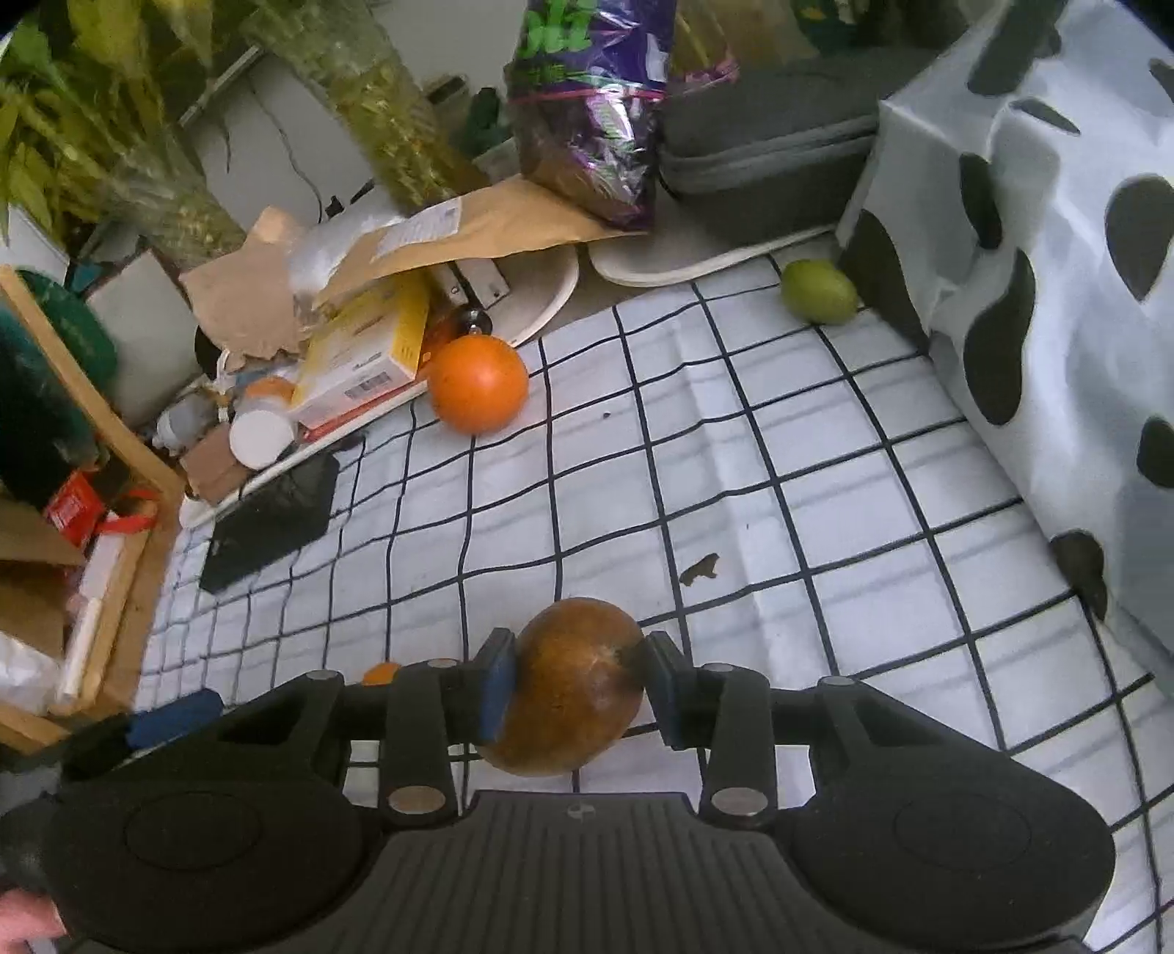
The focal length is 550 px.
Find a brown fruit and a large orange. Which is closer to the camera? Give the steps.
Brown fruit: at (569, 687), depth ≈ 12.3 cm
Large orange: at (478, 384), depth ≈ 25.8 cm
Compare the depths: 12.3 < 25.8
Answer: brown fruit
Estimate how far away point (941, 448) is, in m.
0.17
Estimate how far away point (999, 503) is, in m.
0.15
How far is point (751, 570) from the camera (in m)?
0.18
